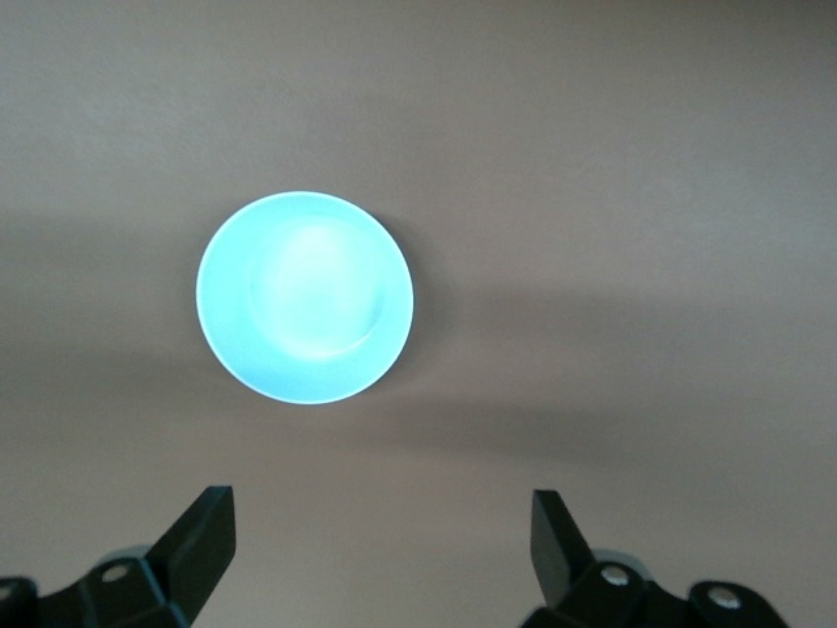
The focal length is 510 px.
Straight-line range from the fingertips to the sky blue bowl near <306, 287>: 18.4 cm.
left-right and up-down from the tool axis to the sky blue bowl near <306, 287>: Left: 6.0 cm, then up: 5.9 cm.
